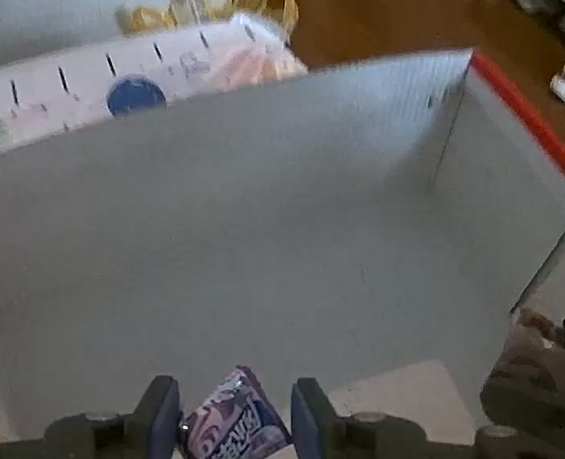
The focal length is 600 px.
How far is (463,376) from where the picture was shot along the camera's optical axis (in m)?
0.295

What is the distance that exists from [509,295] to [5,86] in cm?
37.5

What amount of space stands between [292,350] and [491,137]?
15.0cm

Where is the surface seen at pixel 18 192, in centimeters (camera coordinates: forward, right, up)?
(24.3, -11.4, 1.7)

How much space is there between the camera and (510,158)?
0.944 ft

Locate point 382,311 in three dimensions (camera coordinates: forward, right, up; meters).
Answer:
(0.315, 0.053, -0.043)

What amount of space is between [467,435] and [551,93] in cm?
165.9

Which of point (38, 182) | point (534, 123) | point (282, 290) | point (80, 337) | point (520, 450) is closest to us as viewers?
point (520, 450)

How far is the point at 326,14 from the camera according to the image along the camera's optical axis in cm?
184.6

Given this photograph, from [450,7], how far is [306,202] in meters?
1.872

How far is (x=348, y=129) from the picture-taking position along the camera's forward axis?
30.4 centimetres

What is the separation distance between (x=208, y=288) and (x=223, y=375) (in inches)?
1.96

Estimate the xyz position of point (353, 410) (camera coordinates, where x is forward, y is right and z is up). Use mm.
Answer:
(280, 35, -87)

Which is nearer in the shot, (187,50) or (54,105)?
(54,105)

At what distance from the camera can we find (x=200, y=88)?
0.407 m

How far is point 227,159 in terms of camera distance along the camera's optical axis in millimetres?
285

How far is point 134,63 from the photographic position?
0.432 m

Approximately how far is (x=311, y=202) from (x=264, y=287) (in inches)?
2.18

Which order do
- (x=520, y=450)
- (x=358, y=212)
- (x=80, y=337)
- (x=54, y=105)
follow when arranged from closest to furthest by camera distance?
(x=520, y=450) < (x=80, y=337) < (x=358, y=212) < (x=54, y=105)

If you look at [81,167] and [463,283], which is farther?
[463,283]

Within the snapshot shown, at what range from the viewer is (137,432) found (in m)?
0.105

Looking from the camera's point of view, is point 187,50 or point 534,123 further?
point 187,50

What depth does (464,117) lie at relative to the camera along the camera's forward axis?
1.039ft
